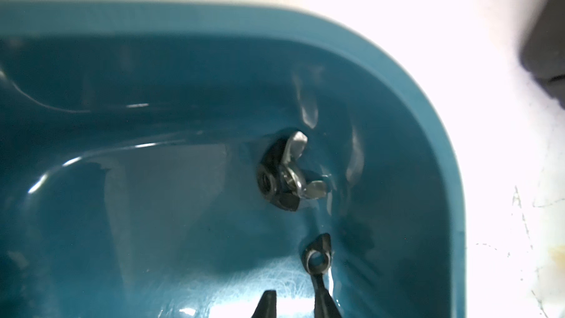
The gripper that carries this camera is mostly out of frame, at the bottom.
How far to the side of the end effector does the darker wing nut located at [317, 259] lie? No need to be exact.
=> right by 1 centimetre
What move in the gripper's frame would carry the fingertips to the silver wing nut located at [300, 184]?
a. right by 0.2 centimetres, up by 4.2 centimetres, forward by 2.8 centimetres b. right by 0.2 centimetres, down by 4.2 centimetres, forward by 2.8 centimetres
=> a. right by 0.2 centimetres, up by 4.2 centimetres, forward by 2.8 centimetres
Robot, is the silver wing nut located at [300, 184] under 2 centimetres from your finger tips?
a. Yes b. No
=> b. No
